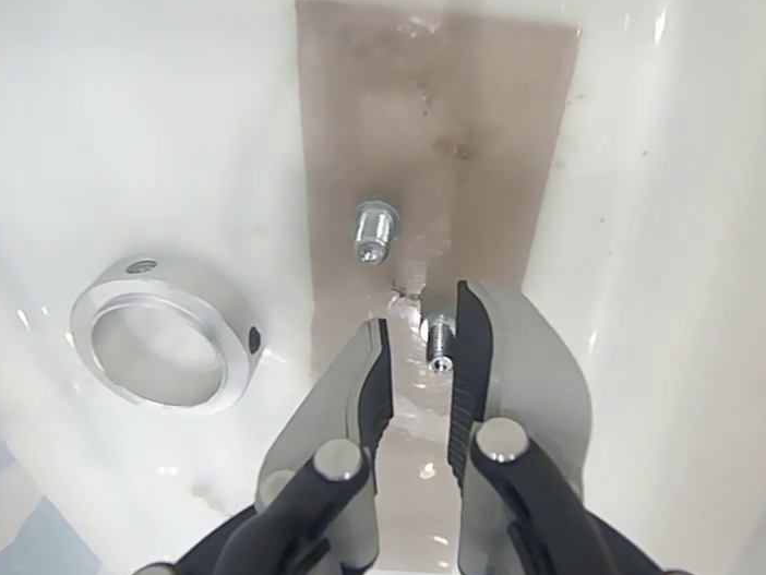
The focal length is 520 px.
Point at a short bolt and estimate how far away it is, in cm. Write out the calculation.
Pixel: (371, 230)
Opposite edges: (376, 199), (376, 264)
Size in the image = 264 - 199 = 65 px
Real size ≈ 1.7 cm
Depth = focal length * real size / size in the image = 520 * 1.7 / 65 = 13.6 cm
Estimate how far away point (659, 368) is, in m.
0.166
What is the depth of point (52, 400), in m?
0.172
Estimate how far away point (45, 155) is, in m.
0.124
